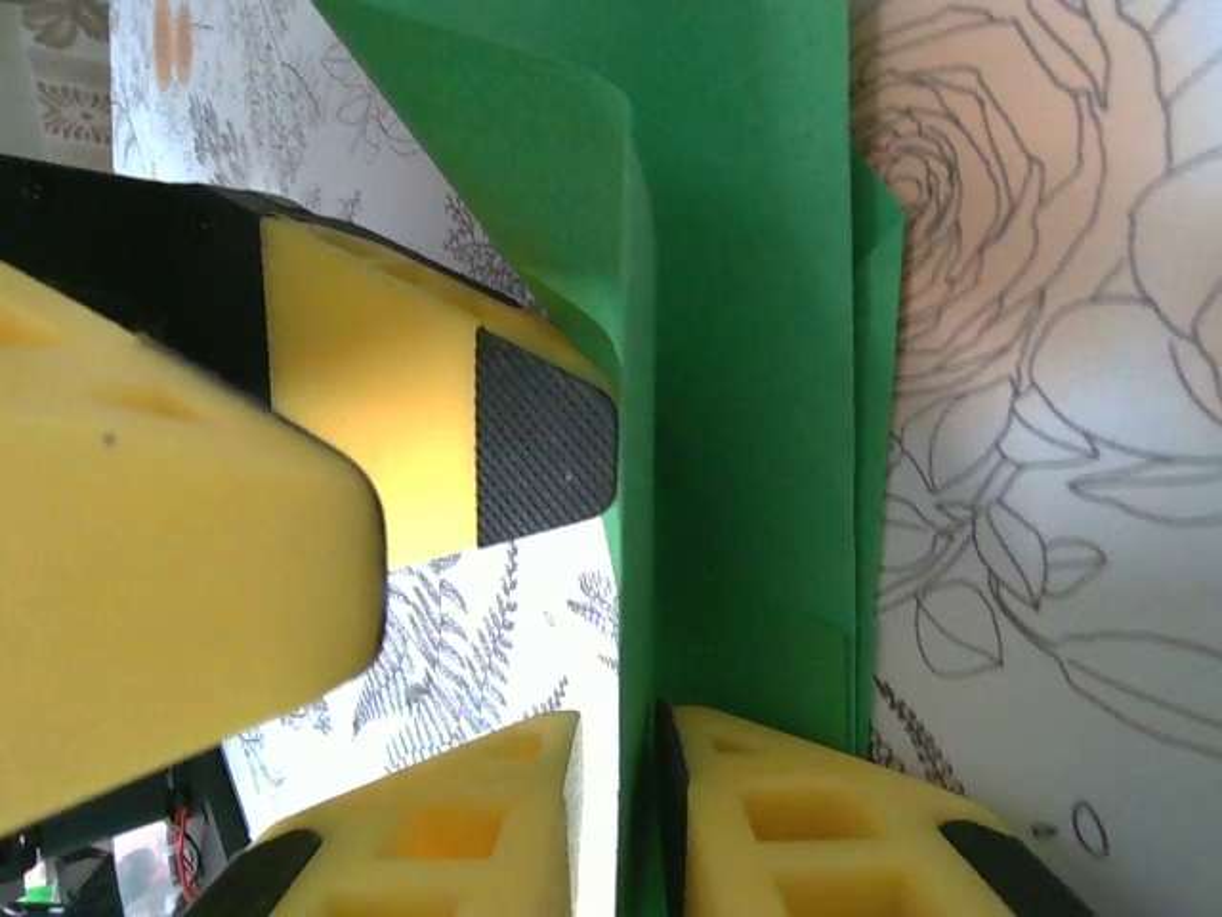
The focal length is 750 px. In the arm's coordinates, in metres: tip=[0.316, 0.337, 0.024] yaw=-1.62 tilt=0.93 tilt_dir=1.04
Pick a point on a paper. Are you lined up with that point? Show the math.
Paper: pixel (747, 383)
Where the gripper would land if it went straight down: (689, 717)
Gap right in the picture ≈ 0.013 m
Gap up in the picture ≈ 0.044 m
Picture right, in the arm's axes = (cos(yaw), sin(yaw)) = (cos(-1.62), sin(-1.62)) = (-0.049, -0.999)
Picture up, in the arm's axes = (-sin(yaw), cos(yaw)) = (0.999, -0.049)
Move = gap right × picture right + gap up × picture up = 0.013 × (-0.049, -0.999) + 0.044 × (0.999, -0.049) = (0.043, -0.015) m
New position = tip + move = (0.316, 0.337) + (0.043, -0.015) = (0.359, 0.322) m
Length of the move = √(0.043² + (-0.015)²) = 0.046 m
Lined up (within 0.02 m)? 0.046 ≥ 0.02, so no
